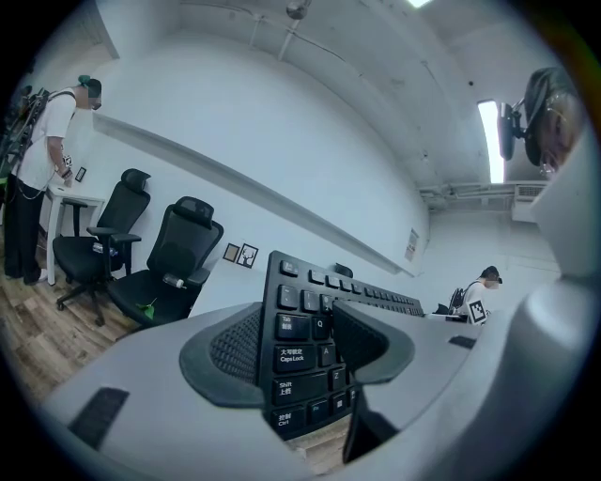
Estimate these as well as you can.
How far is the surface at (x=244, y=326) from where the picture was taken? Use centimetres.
Around 6.8 centimetres.
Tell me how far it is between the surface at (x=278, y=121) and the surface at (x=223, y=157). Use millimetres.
roughly 321 millimetres
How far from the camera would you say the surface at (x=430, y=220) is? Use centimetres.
Close to 124.1 centimetres.
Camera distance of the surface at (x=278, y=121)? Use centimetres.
57.4 centimetres, roughly.
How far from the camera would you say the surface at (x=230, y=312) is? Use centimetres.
7.1 centimetres, roughly.
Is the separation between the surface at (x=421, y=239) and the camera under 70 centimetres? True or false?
False.
